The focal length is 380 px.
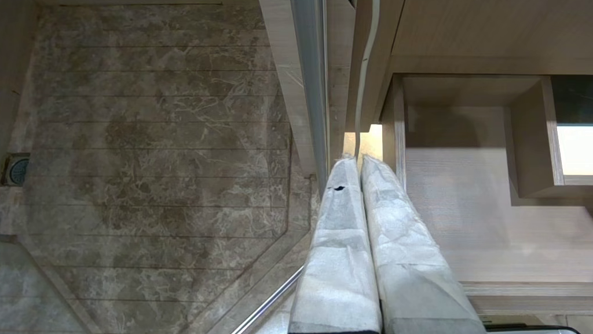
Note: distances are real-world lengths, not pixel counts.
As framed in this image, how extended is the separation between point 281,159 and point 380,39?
1.868 feet

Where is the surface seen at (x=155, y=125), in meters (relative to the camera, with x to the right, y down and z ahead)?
(-0.396, -0.114, 1.097)

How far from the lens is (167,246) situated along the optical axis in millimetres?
982

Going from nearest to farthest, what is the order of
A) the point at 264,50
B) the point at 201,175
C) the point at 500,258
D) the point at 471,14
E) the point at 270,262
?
1. the point at 471,14
2. the point at 500,258
3. the point at 270,262
4. the point at 201,175
5. the point at 264,50

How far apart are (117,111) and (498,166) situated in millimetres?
1005

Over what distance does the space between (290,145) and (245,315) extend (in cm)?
45.4

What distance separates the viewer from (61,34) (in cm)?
122.2

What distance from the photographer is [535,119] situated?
25.86 inches

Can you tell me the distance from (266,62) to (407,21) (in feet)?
2.308

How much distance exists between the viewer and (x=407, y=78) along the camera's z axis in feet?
2.169

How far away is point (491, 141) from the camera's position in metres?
0.745

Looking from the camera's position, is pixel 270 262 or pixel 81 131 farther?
pixel 81 131

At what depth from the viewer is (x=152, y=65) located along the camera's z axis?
115.9cm

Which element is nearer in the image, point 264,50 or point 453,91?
point 453,91

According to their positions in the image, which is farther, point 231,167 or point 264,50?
point 264,50

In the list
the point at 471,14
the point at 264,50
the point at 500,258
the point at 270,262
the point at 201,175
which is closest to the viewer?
the point at 471,14

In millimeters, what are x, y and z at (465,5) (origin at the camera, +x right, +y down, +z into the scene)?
(197, -189, 438)

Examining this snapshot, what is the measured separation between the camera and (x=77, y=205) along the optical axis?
1.041 m

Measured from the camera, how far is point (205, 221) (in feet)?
3.269

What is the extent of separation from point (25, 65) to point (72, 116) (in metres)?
0.234

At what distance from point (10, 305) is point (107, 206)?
33.1 cm

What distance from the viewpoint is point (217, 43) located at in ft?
3.807

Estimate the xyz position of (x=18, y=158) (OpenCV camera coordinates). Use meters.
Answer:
(-0.772, -0.021, 1.109)
